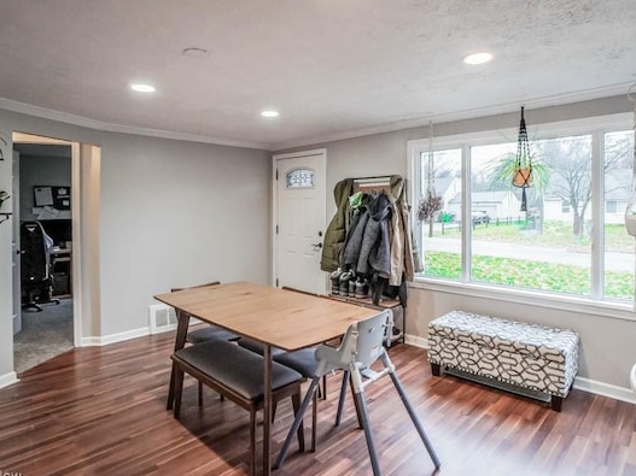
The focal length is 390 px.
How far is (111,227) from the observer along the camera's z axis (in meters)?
4.15

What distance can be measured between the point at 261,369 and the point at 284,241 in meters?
3.17

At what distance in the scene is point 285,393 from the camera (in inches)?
81.9

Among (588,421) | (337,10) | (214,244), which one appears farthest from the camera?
(214,244)

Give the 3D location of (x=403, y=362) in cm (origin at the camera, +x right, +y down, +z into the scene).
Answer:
(79, 114, 358)

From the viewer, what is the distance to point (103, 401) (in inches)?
116

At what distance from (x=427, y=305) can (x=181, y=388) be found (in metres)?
2.36

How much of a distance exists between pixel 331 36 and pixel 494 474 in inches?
95.3

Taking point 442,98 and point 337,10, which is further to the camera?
point 442,98

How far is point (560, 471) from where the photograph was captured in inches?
80.1

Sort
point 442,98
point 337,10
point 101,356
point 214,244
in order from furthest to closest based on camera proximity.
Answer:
point 214,244 → point 101,356 → point 442,98 → point 337,10

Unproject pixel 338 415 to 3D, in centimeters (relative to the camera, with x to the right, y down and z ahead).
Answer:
(14, 114, 255)

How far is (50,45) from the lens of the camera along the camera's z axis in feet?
7.00

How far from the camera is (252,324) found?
209 cm

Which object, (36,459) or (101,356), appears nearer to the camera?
(36,459)

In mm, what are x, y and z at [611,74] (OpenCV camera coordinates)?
(1906, -1066, 2437)

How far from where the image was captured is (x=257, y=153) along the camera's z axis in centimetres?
534

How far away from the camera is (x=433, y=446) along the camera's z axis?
2306 mm

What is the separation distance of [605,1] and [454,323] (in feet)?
7.83

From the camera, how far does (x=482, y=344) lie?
297cm

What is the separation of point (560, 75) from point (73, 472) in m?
3.69

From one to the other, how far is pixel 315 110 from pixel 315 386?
7.66ft

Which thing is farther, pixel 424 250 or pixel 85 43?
pixel 424 250
